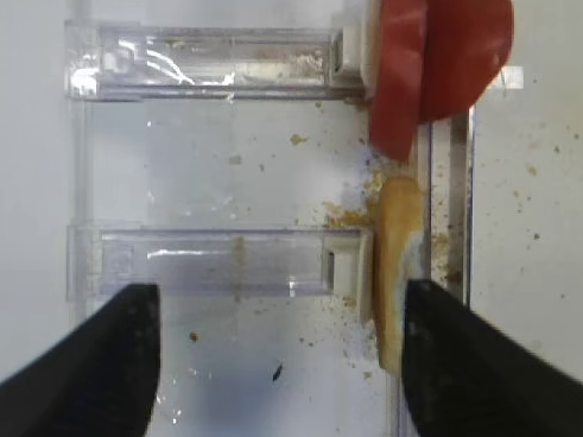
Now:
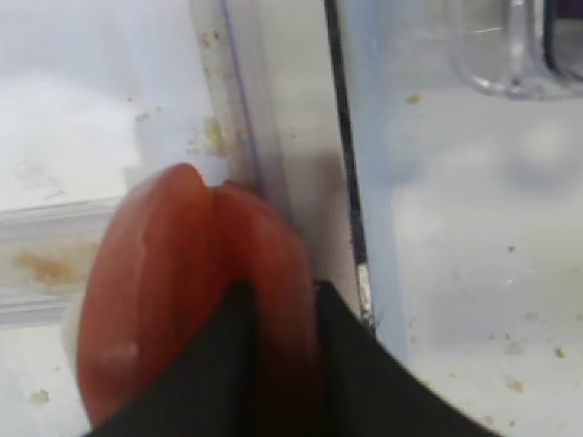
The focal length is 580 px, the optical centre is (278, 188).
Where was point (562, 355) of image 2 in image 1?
[558, 152]
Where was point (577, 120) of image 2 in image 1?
[568, 15]
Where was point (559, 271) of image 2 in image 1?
[558, 98]
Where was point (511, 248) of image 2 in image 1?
[534, 82]
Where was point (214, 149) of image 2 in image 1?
hidden
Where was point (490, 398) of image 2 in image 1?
[518, 178]
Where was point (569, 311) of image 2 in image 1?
[563, 123]
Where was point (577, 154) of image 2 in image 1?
[568, 33]
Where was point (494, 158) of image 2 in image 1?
[529, 30]
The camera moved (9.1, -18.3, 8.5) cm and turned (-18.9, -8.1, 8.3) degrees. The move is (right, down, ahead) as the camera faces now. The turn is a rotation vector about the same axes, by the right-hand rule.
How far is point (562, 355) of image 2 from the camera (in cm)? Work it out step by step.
Same point in image 1: (558, 152)
Lens distortion: small
Corrected for the turn = (558, 152) rotated by (18.9, 8.1, -8.3) degrees = (677, -121)
Disparity in y = -121 - 355 = -476 px
Pixels from centre = -121 - 188 = -309 px
Depth = (focal length · move down - pixels from centre · move ahead) / disparity = (580 · (-18.3) - (-309) · 8.5) / (-476) = (-10614 - (-2626.5)) / (-476) = -7987.5 / (-476) = 16.8 cm
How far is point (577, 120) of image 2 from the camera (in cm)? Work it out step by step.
Same point in image 1: (568, 15)
Lens distortion: small
Corrected for the turn = (568, 15) rotated by (18.9, 8.1, -8.3) degrees = (700, -322)
Disparity in y = -322 - 120 = -442 px
Pixels from centre = -322 - 188 = -510 px
Depth = (focal length · move down - pixels from centre · move ahead) / disparity = (580 · (-18.3) - (-510) · 8.5) / (-442) = (-10614 - (-4335)) / (-442) = -6279 / (-442) = 14.2 cm
